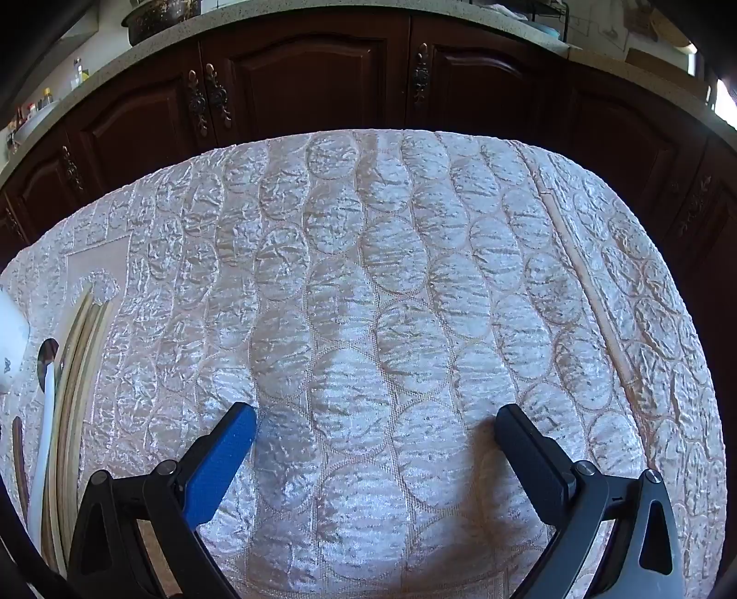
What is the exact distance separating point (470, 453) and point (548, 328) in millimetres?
75

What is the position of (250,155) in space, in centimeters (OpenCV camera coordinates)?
(-7.8, -11.2, 14.8)

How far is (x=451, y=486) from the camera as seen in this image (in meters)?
0.088

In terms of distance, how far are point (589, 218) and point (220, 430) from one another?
242mm

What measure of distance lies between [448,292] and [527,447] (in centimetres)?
8.0

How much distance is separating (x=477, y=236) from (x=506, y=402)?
0.088 m

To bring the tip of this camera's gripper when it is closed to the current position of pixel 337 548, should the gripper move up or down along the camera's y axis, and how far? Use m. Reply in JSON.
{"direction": "down", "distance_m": 0.037}

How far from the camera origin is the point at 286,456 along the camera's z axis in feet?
0.309

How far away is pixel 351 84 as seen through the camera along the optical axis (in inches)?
15.71

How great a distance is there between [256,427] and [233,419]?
1.5cm

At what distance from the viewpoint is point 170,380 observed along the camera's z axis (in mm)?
110

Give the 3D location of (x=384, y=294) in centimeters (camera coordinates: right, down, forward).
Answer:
(0.6, -1.6, 13.3)

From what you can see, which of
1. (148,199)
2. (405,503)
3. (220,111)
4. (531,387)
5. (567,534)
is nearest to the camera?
(567,534)

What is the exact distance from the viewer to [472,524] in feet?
0.265

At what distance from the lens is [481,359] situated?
0.118 meters

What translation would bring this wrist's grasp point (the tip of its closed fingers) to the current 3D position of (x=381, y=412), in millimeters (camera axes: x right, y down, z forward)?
(3, -4, -24)

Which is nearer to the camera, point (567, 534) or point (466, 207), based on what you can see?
point (567, 534)

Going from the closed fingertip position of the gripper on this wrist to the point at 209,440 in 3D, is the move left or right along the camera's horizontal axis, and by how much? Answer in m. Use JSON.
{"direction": "left", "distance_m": 0.053}

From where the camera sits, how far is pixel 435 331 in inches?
4.90

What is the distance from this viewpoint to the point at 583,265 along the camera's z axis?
133mm

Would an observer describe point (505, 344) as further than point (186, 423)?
Yes

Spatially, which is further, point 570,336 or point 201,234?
point 201,234

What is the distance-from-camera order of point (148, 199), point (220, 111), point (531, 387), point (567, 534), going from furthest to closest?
point (220, 111), point (148, 199), point (531, 387), point (567, 534)

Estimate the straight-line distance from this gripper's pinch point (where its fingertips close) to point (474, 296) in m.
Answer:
0.071

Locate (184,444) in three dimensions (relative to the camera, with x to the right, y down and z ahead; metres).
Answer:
(-0.079, 0.049, 0.094)

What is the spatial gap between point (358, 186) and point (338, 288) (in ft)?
0.210

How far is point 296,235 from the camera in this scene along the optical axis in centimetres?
14.4
